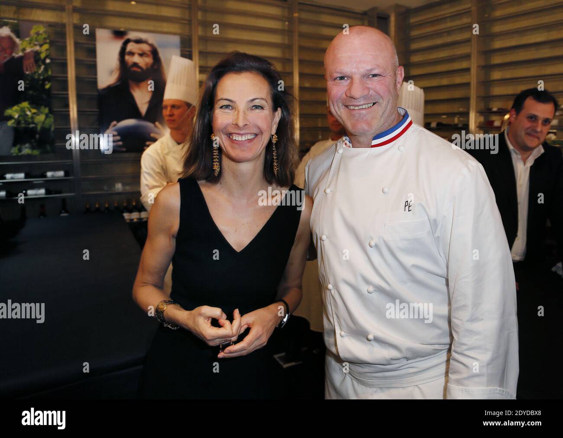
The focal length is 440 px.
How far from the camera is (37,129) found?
4938 mm

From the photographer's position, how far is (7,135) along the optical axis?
4.84 m

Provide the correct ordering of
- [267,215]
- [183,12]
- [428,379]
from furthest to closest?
[183,12], [267,215], [428,379]

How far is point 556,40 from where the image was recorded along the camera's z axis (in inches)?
202

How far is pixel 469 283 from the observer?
3.71 ft

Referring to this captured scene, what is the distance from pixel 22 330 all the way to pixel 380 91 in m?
1.40

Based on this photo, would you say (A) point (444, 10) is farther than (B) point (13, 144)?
Yes

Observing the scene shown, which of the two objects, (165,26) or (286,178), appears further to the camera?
(165,26)

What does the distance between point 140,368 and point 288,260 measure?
0.59 metres

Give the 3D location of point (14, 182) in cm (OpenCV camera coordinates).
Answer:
(-302, -41, 496)

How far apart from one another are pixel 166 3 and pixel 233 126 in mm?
5054

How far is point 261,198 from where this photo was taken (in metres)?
1.53

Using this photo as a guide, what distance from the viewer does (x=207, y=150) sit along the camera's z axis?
1.51 metres

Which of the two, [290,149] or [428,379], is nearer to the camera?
[428,379]

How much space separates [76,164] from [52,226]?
1.93 metres

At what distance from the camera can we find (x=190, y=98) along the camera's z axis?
3695mm

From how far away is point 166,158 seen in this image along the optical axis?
326cm

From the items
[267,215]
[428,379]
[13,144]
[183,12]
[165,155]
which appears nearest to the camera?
[428,379]

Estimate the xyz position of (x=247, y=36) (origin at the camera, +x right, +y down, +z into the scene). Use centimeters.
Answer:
(-49, -259, 622)

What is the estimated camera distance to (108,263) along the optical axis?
235cm

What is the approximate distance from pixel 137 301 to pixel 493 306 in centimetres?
109

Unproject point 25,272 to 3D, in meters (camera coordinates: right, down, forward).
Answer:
(-1.26, 0.26, 2.17)

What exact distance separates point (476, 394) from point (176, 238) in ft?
3.24
